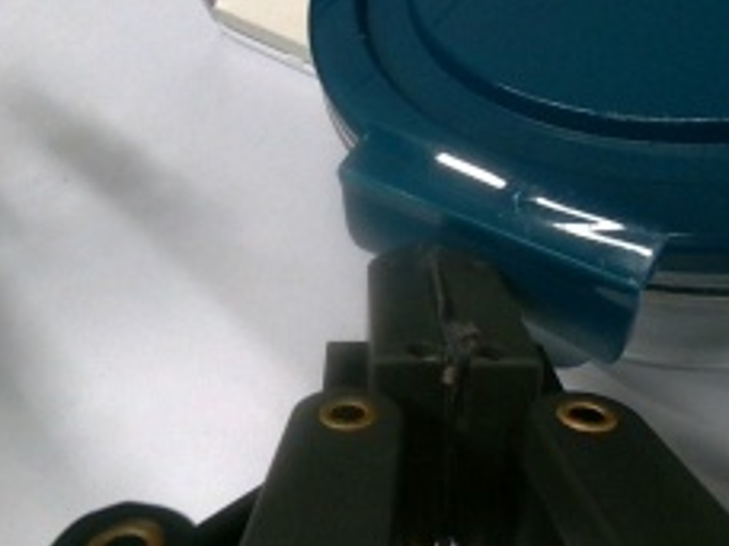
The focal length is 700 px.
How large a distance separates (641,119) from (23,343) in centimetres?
20.8

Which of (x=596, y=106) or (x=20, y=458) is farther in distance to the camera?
(x=20, y=458)

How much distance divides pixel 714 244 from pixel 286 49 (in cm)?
20.6

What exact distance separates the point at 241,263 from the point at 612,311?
15.3 cm

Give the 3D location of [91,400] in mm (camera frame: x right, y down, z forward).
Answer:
(-83, 39, 209)

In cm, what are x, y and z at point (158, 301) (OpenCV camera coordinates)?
(-6.6, 0.9, 22.3)

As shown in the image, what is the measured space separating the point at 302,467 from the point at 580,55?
0.07 metres

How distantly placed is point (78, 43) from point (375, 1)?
0.786 feet

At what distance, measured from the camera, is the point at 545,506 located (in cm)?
7.0

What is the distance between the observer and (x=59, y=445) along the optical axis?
0.666 feet

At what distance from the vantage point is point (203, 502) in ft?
0.59

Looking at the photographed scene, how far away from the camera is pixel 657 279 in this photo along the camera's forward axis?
8.8cm

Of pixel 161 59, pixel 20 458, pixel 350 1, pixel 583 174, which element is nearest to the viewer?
pixel 583 174

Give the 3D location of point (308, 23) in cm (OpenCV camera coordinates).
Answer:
(-1.1, -5.0, 14.0)

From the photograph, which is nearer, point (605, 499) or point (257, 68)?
point (605, 499)

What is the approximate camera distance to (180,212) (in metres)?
0.24

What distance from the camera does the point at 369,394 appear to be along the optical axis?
7.4 cm

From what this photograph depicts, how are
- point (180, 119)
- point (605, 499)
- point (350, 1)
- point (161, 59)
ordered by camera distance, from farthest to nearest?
1. point (161, 59)
2. point (180, 119)
3. point (350, 1)
4. point (605, 499)

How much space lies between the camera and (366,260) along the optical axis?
0.676ft

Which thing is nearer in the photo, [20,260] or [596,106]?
[596,106]

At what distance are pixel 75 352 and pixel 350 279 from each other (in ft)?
0.31

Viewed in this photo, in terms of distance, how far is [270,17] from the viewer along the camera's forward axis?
0.27 meters

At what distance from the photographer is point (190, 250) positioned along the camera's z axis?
231mm
